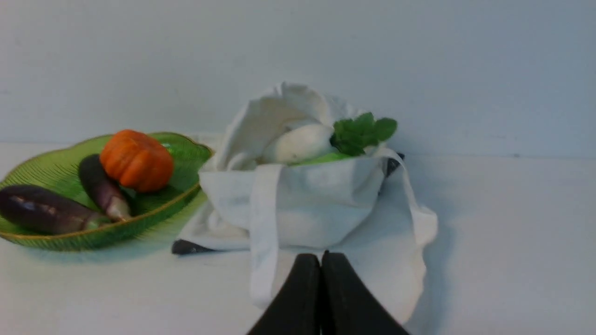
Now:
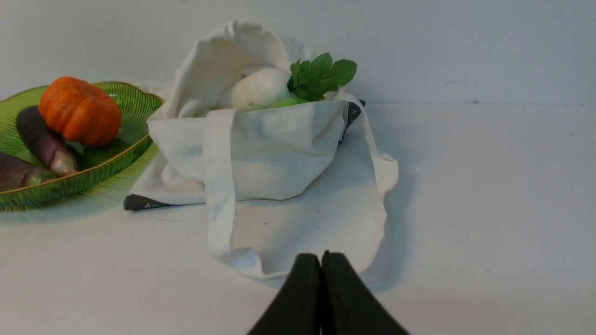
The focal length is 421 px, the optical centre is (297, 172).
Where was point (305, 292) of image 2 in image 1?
on the gripper
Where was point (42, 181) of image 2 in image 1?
[99, 226]
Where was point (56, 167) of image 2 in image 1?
[112, 211]
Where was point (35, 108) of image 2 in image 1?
[96, 156]
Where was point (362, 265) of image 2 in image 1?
[402, 316]
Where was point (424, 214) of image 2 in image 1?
[465, 270]
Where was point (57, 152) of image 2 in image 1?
[113, 198]
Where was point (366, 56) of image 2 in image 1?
[405, 111]
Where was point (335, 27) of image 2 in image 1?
[375, 84]
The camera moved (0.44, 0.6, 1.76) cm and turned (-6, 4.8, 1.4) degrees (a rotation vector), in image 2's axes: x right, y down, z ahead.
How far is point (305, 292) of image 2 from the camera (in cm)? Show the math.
In image 1: it moves with the camera, so can't triangulate
Depth by eye: about 9.2 cm
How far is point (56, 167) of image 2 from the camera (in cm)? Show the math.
In image 1: (112, 211)
Lens distortion: small
Corrected for the turn = (112, 211) rotated by (6, -4.8, -1.4) degrees = (70, 173)
Parallax in x = 70 - 56 = 14 px
Pixels from centre = 70 - 297 = -227 px
Depth = (focal length * move right - pixels from centre * move ahead) / parallax = (421 * 0.44 - (-227) * 1.76) / 14 = (185.24 - (-399.52)) / 14 = 584.76 / 14 = 41.8 cm
